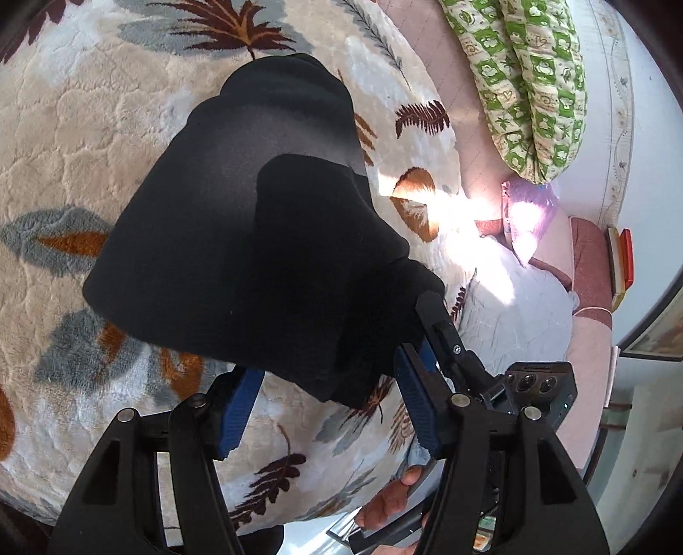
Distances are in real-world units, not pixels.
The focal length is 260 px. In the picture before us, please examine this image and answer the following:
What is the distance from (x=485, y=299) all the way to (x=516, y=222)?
0.200 metres

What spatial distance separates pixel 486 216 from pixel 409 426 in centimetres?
52.3

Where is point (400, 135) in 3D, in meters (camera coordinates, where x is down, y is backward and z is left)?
(-0.175, -0.276, -0.087)

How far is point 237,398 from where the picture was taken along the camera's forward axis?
8.4 centimetres

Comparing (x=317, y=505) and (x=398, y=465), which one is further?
(x=398, y=465)

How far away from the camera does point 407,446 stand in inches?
17.08

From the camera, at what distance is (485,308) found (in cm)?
52.9

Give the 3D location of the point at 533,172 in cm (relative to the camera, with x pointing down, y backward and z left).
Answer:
(-18.5, -32.3, -35.5)

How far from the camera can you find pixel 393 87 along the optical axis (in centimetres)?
25.9

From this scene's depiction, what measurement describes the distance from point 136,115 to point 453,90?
1.567 feet

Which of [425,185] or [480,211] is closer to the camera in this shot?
[425,185]

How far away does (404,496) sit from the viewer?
0.434 feet

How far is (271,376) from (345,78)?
10.50 inches

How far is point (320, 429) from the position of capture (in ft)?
0.728

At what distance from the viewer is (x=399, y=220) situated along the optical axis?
0.960 feet

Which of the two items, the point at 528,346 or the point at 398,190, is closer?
the point at 398,190

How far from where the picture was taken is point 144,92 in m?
0.083
